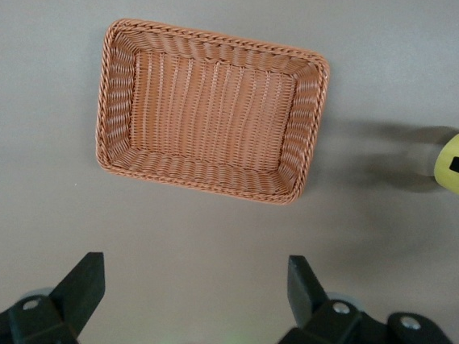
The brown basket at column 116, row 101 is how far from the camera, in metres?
about 0.515 metres
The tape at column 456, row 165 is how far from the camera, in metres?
about 0.475 metres
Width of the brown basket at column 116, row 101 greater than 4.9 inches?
yes
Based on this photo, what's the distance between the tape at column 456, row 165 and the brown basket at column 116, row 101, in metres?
about 0.544 metres
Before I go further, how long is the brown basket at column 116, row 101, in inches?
about 13.6 inches
